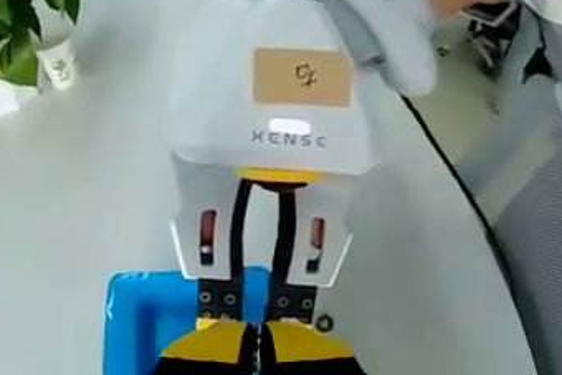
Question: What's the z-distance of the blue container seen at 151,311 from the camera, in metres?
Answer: 0.269 m

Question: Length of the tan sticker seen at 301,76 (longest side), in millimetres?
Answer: 25 mm

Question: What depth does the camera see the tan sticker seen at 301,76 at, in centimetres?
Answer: 8.6 cm

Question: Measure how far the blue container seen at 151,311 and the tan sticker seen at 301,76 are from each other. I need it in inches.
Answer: 10.0 in

